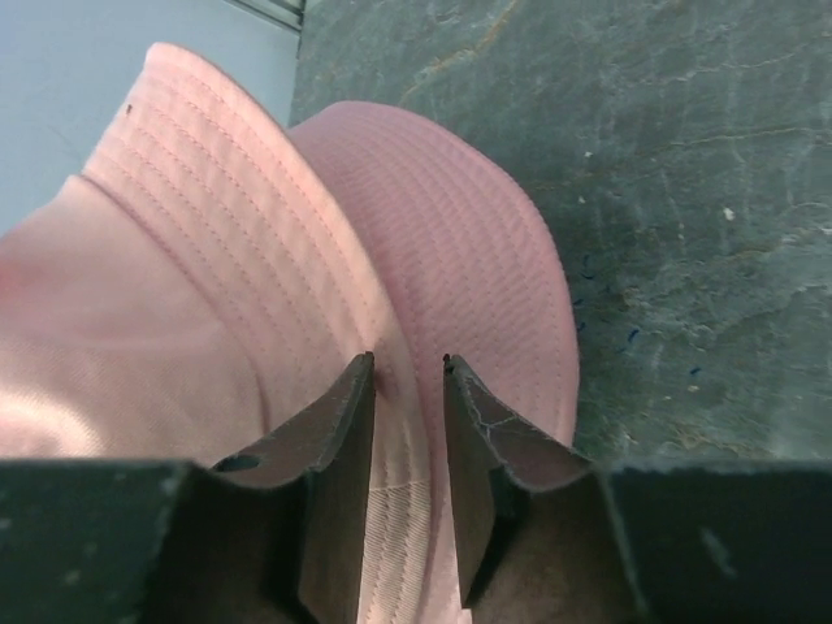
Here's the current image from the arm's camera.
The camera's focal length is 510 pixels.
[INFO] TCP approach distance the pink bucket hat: 1.5 cm
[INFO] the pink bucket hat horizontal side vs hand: Left
